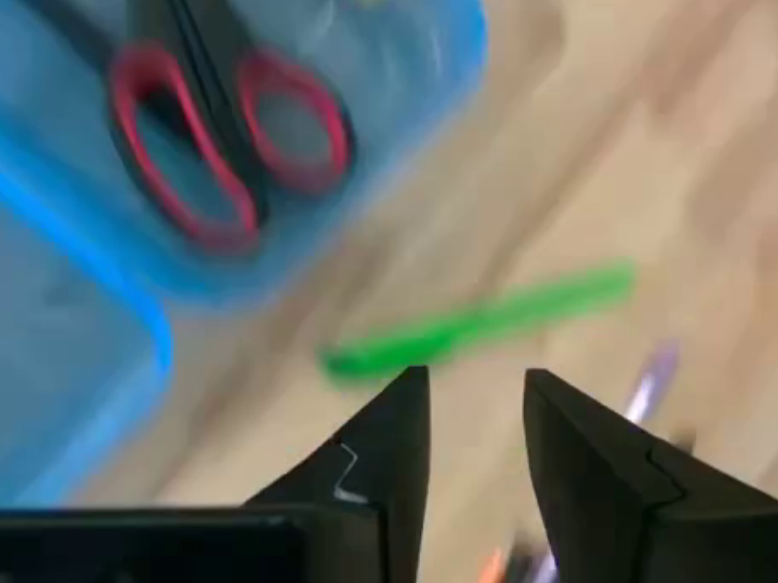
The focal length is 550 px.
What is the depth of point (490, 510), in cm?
25.1
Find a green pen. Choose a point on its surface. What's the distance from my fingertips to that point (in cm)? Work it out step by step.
Where the fingertips would meet: at (479, 392), depth ≈ 11.0 cm
Green pen: at (473, 324), depth ≈ 23.8 cm
Ahead = object depth − fingertip depth = 23.8 − 11.0 = 12.8 cm
Right of the fingertips ≈ 0.9 cm
Down from the fingertips ≈ -0.7 cm
Straight-line distance = √(ahead² + right² + down²) = √(12.8² + 0.9² + (-0.7)²) = 12.9 cm
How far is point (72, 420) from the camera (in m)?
0.206
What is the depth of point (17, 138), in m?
0.185
